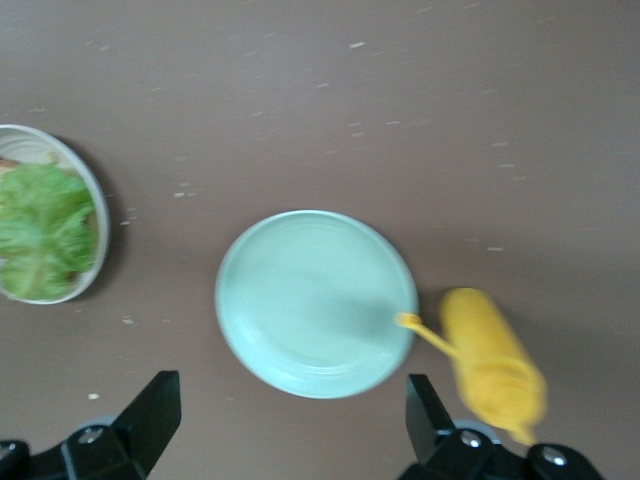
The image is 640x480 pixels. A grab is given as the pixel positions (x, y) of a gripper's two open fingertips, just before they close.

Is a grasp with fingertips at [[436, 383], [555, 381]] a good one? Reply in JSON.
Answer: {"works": true}

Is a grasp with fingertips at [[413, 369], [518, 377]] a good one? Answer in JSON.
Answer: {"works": false, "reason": "finger_hits_object"}

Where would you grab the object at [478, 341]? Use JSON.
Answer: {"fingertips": [[441, 383], [550, 373]]}

